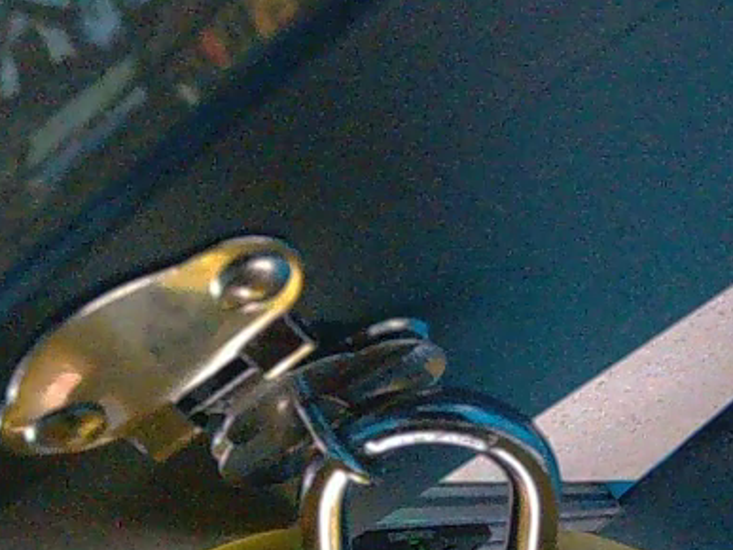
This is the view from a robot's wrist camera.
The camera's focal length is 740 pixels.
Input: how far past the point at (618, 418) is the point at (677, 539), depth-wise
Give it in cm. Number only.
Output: 13.7
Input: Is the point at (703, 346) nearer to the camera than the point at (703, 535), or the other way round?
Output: point at (703, 346)
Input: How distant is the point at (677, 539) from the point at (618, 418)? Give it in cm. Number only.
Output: 22.7
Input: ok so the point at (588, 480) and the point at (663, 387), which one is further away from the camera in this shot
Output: point at (588, 480)
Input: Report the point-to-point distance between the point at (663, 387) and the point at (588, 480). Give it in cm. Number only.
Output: 13.6
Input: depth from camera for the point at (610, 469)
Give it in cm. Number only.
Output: 63.0
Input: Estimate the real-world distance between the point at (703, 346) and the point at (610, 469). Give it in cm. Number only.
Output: 16.8
